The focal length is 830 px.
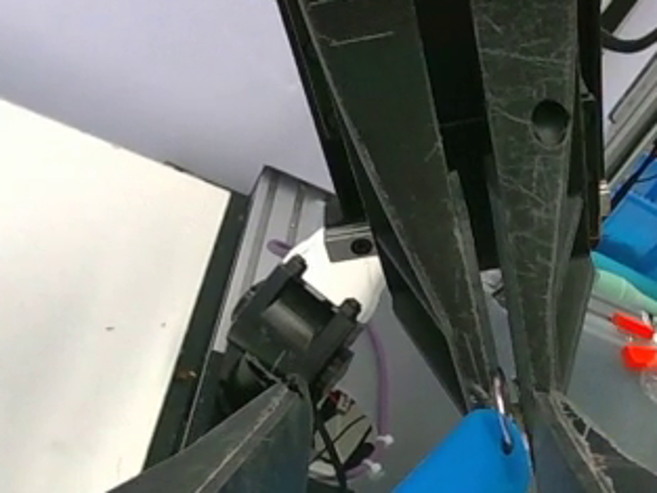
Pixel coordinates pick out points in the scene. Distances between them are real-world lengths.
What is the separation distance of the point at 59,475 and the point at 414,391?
316 millimetres

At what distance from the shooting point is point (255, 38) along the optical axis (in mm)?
783

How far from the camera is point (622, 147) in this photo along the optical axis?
2.479ft

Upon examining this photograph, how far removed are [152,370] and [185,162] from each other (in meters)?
0.29

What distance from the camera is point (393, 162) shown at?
0.17 metres

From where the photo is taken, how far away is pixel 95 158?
0.79 meters

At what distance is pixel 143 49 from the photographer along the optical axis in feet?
2.63

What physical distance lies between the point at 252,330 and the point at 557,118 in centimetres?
41.0

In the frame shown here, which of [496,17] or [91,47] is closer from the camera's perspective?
[496,17]

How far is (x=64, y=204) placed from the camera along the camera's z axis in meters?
0.74

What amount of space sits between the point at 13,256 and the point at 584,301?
560 mm

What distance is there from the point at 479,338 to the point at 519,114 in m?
0.05

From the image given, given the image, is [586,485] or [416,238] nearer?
[586,485]

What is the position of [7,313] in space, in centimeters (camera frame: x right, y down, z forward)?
(-23.2, 5.0, 63.6)

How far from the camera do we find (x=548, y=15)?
0.16 metres

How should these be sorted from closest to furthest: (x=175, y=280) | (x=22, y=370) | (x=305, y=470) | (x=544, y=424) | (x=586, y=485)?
(x=586, y=485) → (x=544, y=424) → (x=305, y=470) → (x=22, y=370) → (x=175, y=280)

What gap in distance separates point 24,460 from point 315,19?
476mm

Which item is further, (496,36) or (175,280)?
(175,280)

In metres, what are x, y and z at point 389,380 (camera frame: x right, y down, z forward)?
(0.056, 0.122, 0.743)

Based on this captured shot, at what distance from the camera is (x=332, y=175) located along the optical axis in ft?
0.72

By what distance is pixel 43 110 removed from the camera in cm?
85.2

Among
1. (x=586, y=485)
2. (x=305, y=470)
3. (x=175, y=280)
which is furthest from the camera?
(x=175, y=280)

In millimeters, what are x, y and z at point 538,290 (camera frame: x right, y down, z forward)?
(43, 9, 164)
